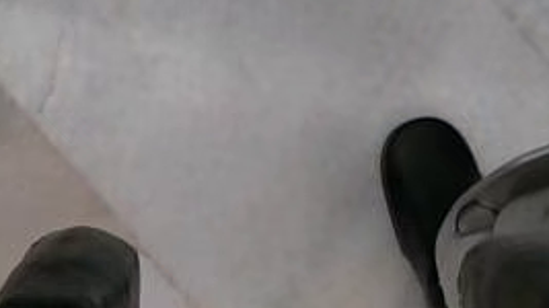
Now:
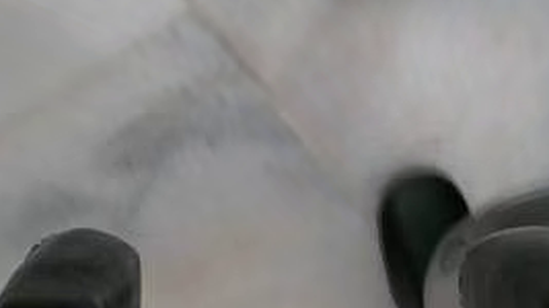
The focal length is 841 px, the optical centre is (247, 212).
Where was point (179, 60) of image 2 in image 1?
out of view
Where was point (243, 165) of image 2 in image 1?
out of view
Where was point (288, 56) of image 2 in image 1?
out of view
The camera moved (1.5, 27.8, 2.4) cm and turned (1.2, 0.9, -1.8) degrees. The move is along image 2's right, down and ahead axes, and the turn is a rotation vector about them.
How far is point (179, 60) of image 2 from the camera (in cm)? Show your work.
In image 1: out of view, so can't triangulate
Depth ≈ 62.9 cm
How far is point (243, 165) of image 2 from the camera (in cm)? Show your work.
In image 1: out of view, so can't triangulate
Depth ≈ 63.2 cm
